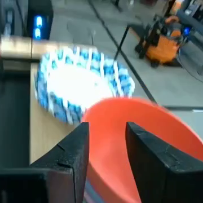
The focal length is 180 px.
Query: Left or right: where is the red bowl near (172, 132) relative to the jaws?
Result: Right.
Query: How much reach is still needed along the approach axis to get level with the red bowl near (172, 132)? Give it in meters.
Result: 0.103 m.
